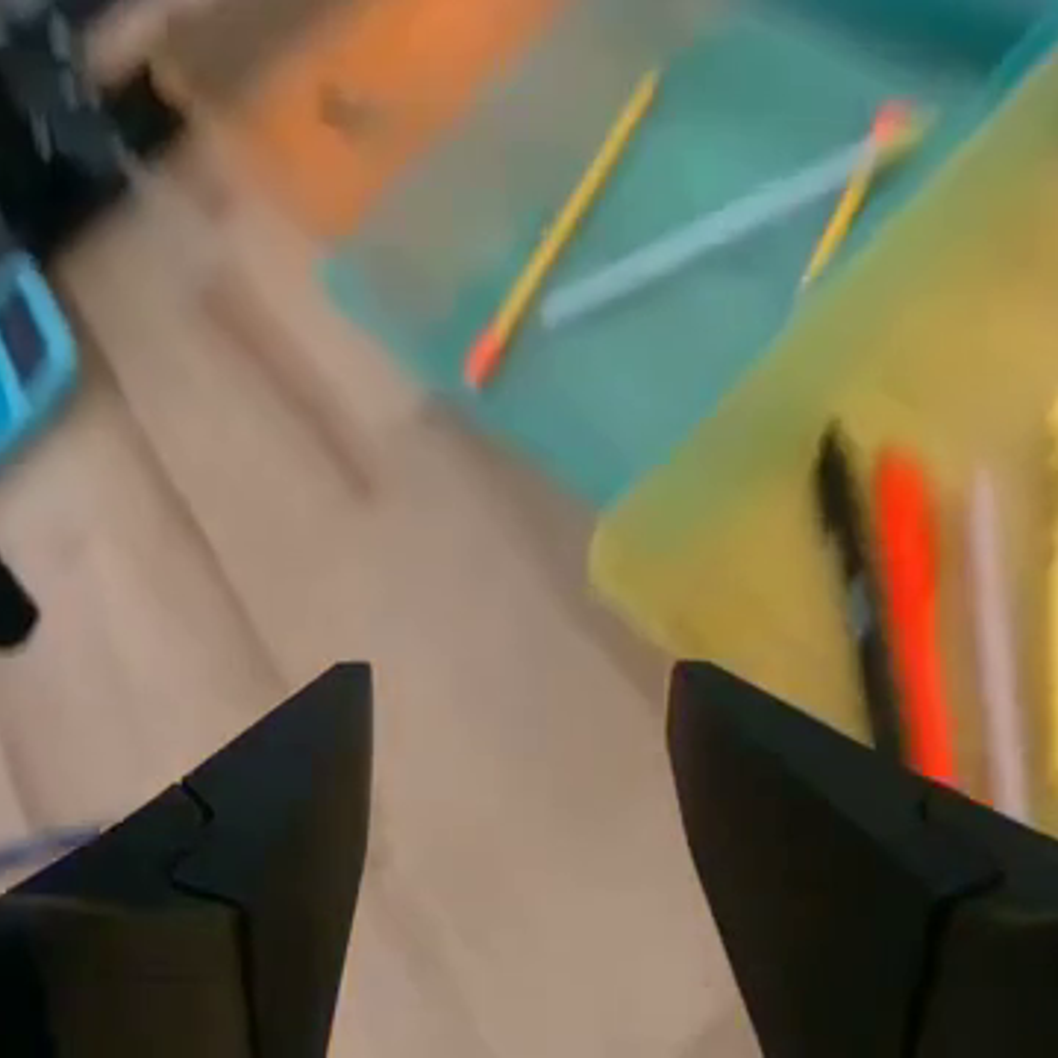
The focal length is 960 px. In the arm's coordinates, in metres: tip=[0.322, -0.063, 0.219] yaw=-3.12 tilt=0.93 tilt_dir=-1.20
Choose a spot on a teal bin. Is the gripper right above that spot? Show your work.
Teal bin: at (783, 69)
Spot straight below the gripper: (792, 915)
Gap right in the picture ≈ 0.055 m
Gap up in the picture ≈ 0.368 m
Picture right, in the arm's axes = (cos(yaw), sin(yaw)) = (cos(-3.12), sin(-3.12)) = (-1.000, -0.022)
Picture up, in the arm's axes = (-sin(yaw), cos(yaw)) = (0.022, -1.000)
Move = gap right * picture right + gap up * picture up = 0.055 * (-1.000, -0.022) + 0.368 * (0.022, -1.000) = (-0.047, -0.369) m
New position = tip + move = (0.322, -0.063) + (-0.047, -0.369) = (0.275, -0.432) m
Length of the move = sqrt((-0.047)^2 + (-0.369)^2) = 0.372 m
Lined up (within 0.02 m)? 0.372 >= 0.02, so no
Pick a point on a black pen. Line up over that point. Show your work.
Black pen: at (841, 509)
Spot straight below the gripper: (792, 915)
Gap right in the picture ≈ 0.038 m
Gap up in the picture ≈ 0.132 m
Picture right, in the arm's axes = (cos(yaw), sin(yaw)) = (cos(-3.12), sin(-3.12)) = (-1.000, -0.022)
Picture up, in the arm's axes = (-sin(yaw), cos(yaw)) = (0.022, -1.000)
Move = gap right * picture right + gap up * picture up = 0.038 * (-1.000, -0.022) + 0.132 * (0.022, -1.000) = (-0.035, -0.133) m
New position = tip + move = (0.322, -0.063) + (-0.035, -0.133) = (0.287, -0.196) m
Length of the move = sqrt((-0.035)^2 + (-0.133)^2) = 0.138 m
Lined up already (within 0.02 m)? 0.138 >= 0.02, so no
